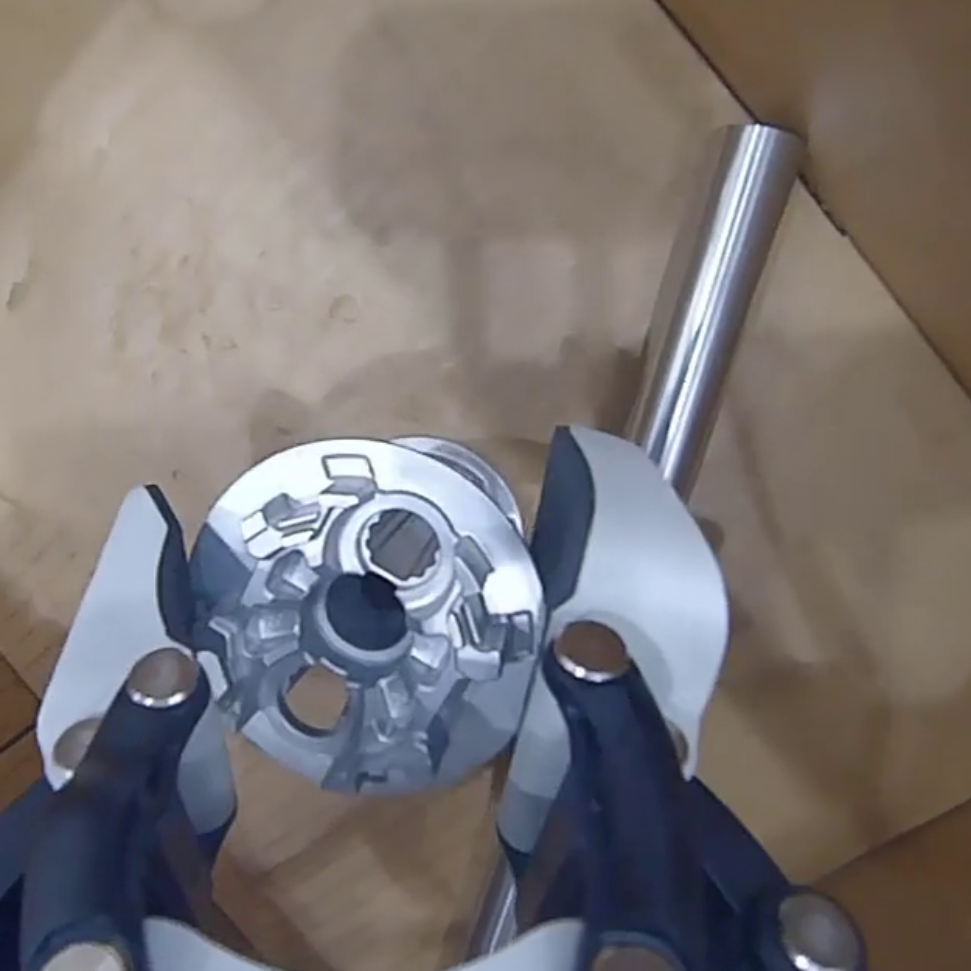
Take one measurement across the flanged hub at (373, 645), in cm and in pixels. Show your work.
True size ≈ 5.1 cm
Edge pixels: (351, 440), (390, 790)
Apparent size = √((390 − 351)² + (790 − 440)²) = 352 px
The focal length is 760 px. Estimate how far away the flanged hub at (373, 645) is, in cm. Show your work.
Distance from the camera = focal length × true size ÷ apparent size = 760 × 5.1 ÷ 352 = 11.0 cm
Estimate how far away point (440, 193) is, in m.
0.15
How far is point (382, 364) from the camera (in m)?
0.16
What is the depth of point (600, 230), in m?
0.15
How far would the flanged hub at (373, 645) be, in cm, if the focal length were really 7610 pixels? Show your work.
Distance from the camera = focal length × true size ÷ apparent size = 7610 × 5.1 ÷ 352 = 110.3 cm
